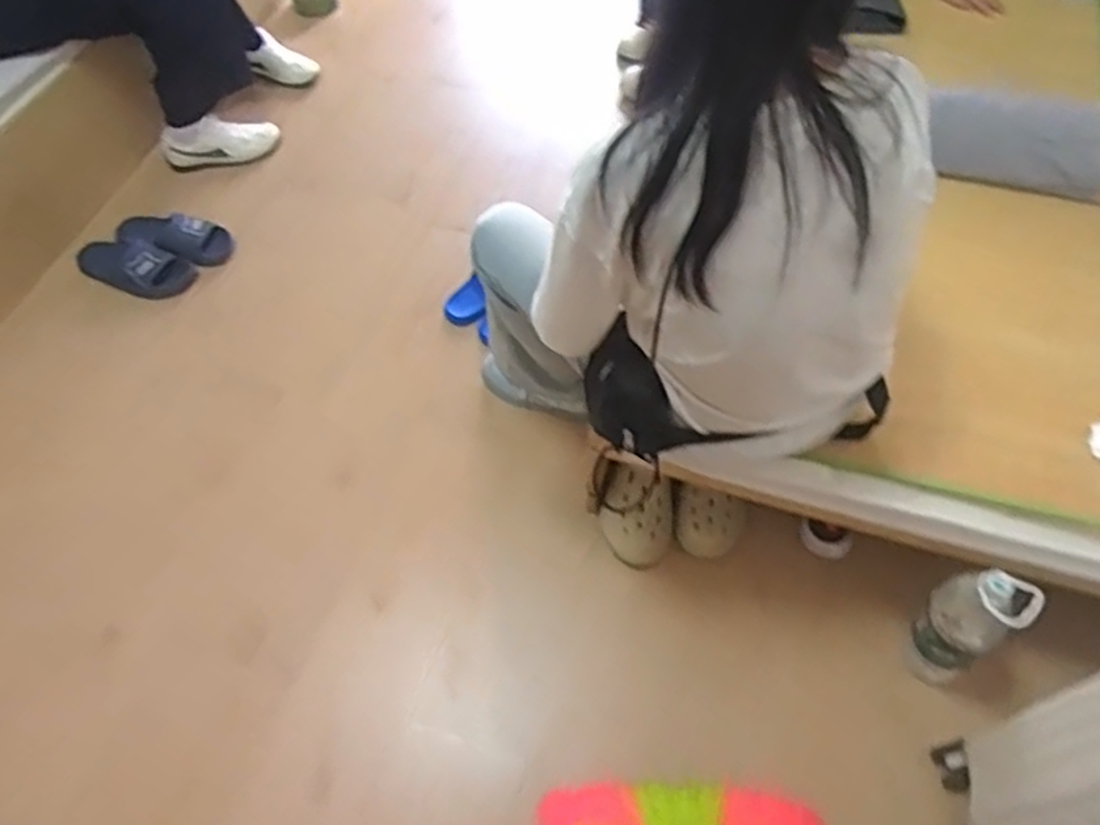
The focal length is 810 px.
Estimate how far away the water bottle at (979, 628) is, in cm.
129.3
